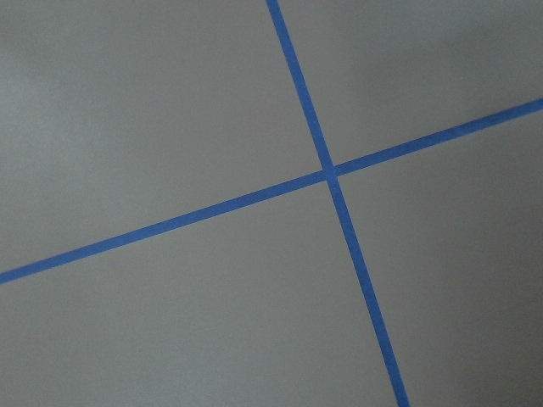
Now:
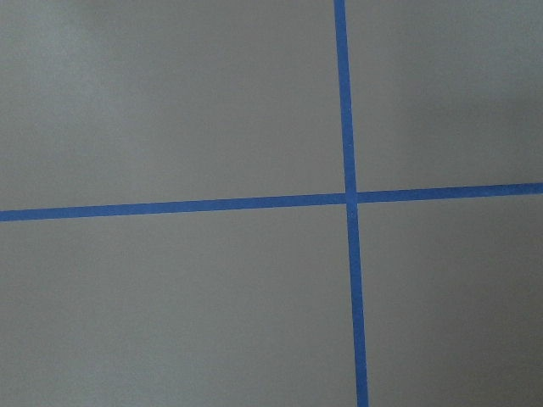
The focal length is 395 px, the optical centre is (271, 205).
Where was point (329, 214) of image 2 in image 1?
[312, 194]
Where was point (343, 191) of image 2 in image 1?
[320, 168]
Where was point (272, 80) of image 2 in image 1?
[222, 78]
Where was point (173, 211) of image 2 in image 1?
[160, 232]
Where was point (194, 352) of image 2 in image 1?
[217, 364]
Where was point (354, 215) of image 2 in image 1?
[337, 189]
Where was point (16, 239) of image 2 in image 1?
[16, 299]
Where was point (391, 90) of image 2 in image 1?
[341, 57]
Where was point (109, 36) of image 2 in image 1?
[52, 78]
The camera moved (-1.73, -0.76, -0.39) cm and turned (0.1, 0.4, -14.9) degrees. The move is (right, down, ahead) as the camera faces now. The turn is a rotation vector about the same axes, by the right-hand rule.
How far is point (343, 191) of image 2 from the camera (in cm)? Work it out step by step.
Same point in image 1: (320, 168)
Lens distortion: small
Without the rotation = (320, 168) rotated by (-0.1, -0.4, 14.9) degrees = (325, 182)
Shift in x = 325 − 343 = -18 px
Pixels from centre = 325 − 271 = 54 px
Depth = (focal length × move right − pixels from centre × move ahead) / shift = (395 × (-1.73) − 54 × (-0.39)) / (-18) = (-683.35 − (-21.06)) / (-18) = -662.29 / (-18) = 36.8 cm
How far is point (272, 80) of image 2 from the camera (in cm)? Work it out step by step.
Same point in image 1: (222, 78)
Lens distortion: small
Without the rotation = (222, 78) rotated by (-0.1, -0.4, 14.9) degrees = (253, 70)
Shift in x = 253 − 272 = -19 px
Pixels from centre = 253 − 271 = -18 px
Depth = (focal length × move right − pixels from centre × move ahead) / shift = (395 × (-1.73) − (-18) × (-0.39)) / (-19) = (-683.35 − 7.02) / (-19) = -690.37 / (-19) = 36.3 cm
